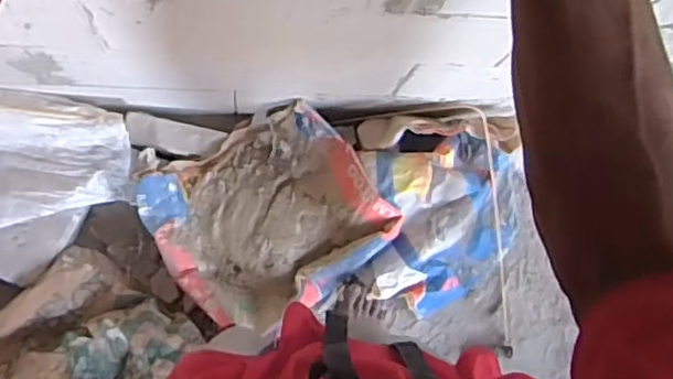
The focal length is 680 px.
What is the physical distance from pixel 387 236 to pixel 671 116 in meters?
1.058

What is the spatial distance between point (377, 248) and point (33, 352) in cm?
69.3

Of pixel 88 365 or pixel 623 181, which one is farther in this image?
pixel 88 365

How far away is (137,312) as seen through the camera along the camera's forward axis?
4.240 ft

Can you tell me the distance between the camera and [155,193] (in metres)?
1.322

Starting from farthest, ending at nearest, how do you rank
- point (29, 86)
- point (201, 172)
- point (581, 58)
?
1. point (201, 172)
2. point (29, 86)
3. point (581, 58)

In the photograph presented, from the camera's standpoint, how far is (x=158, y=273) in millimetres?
1407

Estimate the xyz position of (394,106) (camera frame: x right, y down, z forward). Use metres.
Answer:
(0.115, -0.165, 1.345)

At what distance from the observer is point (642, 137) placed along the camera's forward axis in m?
0.297

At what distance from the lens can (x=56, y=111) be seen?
4.195 feet

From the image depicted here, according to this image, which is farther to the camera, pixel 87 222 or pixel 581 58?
pixel 87 222

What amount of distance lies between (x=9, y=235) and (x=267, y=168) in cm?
51.8

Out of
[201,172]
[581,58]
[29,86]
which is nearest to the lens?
[581,58]

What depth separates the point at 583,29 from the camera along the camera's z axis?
0.289 meters

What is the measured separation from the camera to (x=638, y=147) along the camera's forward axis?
0.297m

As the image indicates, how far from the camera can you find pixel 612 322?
0.308 metres

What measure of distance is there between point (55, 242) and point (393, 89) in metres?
0.711

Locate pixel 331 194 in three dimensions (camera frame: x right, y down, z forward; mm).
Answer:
(-10, 10, 1332)

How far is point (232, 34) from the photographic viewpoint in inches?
36.73

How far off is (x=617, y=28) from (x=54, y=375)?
1.250m

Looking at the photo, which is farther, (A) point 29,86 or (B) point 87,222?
(B) point 87,222

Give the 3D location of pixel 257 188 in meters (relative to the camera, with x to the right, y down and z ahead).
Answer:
(-0.160, -0.001, 1.380)

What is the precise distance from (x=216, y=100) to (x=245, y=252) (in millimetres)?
310
